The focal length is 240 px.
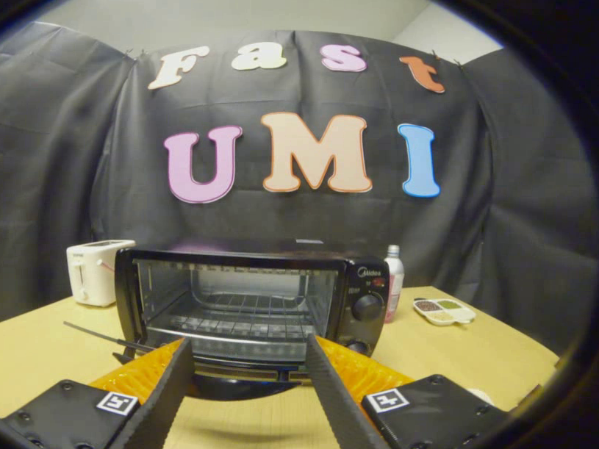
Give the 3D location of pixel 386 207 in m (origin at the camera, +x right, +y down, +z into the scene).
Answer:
(0.299, -0.070, 0.781)

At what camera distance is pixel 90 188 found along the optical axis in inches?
27.61

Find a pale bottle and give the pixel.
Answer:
(394,278)

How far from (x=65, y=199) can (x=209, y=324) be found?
0.828 m

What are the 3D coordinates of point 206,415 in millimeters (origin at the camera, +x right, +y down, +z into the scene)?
(-96, 255, 176)

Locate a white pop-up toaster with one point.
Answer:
[95,270]

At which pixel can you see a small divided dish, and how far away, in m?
[445,311], 0.509 m

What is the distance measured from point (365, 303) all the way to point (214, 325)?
0.244 m

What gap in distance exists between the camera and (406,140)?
77.4 cm

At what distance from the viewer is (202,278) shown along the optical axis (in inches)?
17.33

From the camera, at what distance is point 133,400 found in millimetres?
46

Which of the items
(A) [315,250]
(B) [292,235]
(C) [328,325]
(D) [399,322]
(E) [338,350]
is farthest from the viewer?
(B) [292,235]

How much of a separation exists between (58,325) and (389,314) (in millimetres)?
745

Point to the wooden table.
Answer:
(0, 356)

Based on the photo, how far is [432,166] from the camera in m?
0.783

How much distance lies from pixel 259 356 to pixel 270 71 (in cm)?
103.0

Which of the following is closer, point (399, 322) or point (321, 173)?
point (399, 322)

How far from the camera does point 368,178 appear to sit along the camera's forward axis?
2.537 ft

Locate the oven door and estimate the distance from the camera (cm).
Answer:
(237, 369), 25.9 cm

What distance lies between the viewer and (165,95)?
2.458 ft

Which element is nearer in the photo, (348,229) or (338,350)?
(338,350)

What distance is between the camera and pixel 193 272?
0.425 meters

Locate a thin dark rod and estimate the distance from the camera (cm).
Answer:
[105, 337], 28.1 cm
